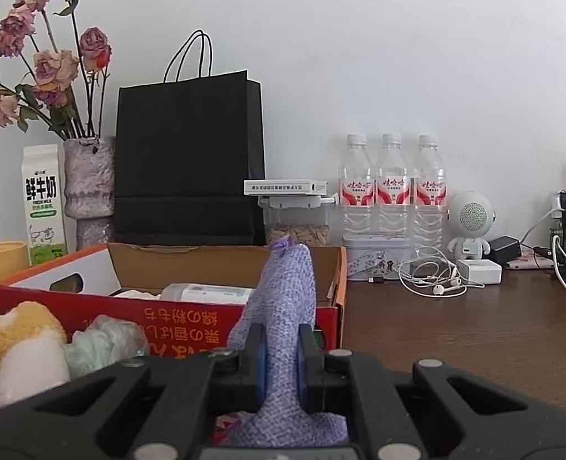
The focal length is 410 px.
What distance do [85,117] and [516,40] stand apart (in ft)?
2.819

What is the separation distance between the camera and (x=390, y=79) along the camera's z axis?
0.701m

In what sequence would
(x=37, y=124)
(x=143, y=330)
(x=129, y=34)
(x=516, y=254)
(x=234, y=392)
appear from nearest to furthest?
(x=234, y=392) → (x=143, y=330) → (x=516, y=254) → (x=129, y=34) → (x=37, y=124)

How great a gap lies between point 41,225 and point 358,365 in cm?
73.6

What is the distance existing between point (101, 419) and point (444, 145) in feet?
2.431

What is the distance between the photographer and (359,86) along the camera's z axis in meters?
0.712

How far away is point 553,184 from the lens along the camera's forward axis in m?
0.674

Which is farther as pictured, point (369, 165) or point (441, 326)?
point (369, 165)

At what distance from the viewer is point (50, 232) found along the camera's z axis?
67.4cm

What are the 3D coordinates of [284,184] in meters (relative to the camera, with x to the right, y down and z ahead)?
(0.002, -0.064, 0.583)

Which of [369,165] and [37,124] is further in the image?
[37,124]

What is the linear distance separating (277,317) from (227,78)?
0.575 m

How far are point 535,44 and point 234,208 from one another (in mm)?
662

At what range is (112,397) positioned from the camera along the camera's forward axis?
70mm

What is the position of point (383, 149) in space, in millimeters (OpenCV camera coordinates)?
(175, -140, 697)

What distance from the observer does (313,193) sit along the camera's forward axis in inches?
22.98

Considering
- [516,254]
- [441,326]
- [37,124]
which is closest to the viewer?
[441,326]

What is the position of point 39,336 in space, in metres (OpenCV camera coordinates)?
(-0.173, 0.075, 0.251)

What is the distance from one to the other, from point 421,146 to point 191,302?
1.746ft

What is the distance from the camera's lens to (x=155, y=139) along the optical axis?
0.674m

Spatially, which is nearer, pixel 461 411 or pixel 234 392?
pixel 461 411

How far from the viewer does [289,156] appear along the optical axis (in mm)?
748

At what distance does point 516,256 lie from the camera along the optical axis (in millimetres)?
652
